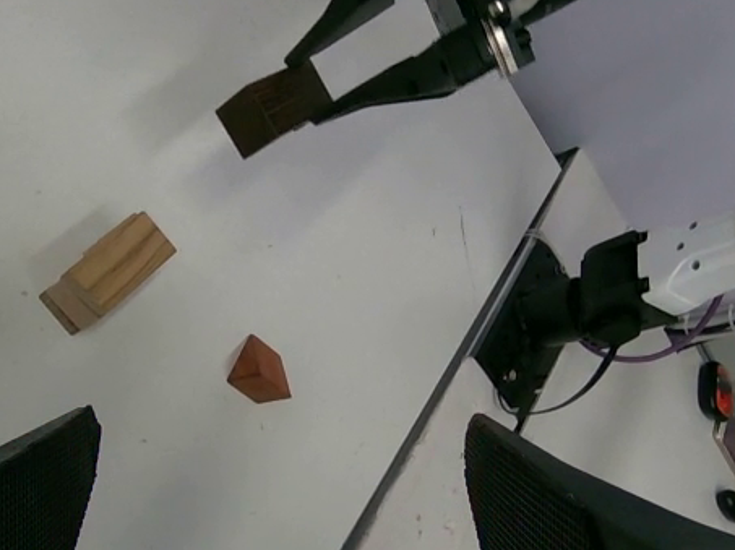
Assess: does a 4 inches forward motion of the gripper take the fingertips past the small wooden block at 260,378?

No

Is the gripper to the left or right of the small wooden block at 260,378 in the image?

right

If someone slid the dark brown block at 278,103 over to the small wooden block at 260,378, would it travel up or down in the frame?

down

